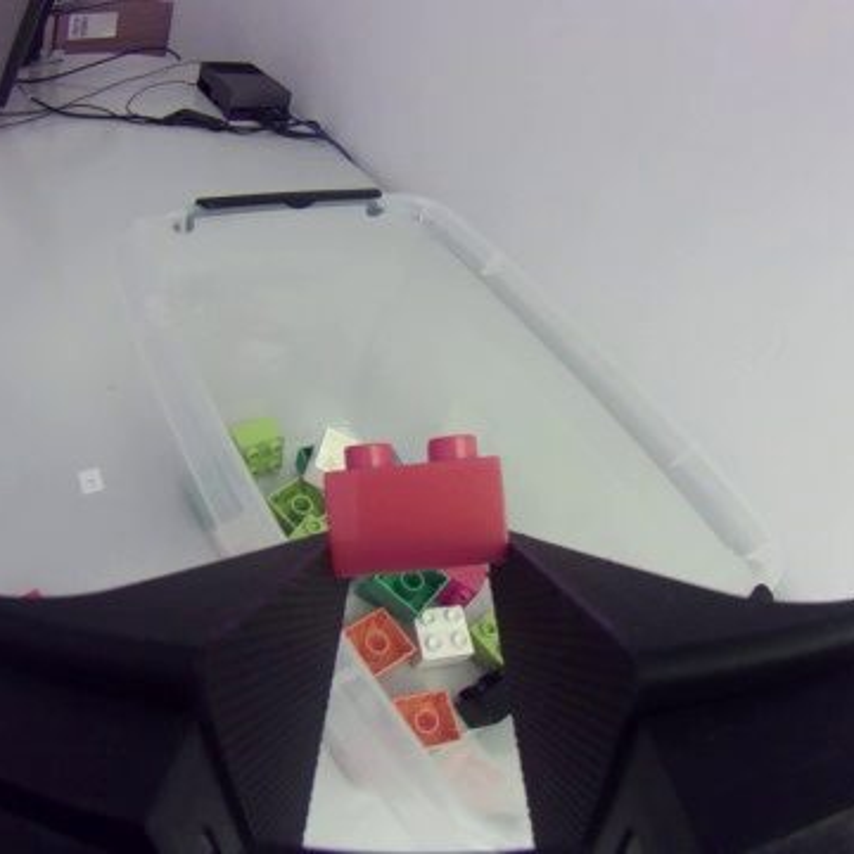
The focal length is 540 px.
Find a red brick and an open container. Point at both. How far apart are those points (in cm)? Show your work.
Red brick: at (416, 504), depth ≈ 9.0 cm
Open container: at (568, 333), depth ≈ 25.8 cm
Offset across the image ≈ 8.7 cm
Depth offset = 25.8 − 9.0 = 16.8 cm
Distance = √(offset across the image² + depth offset²) = √(8.7² + 16.8²) = 18.9 cm
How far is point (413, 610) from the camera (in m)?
0.276
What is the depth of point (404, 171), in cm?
71.9
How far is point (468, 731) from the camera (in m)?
0.266
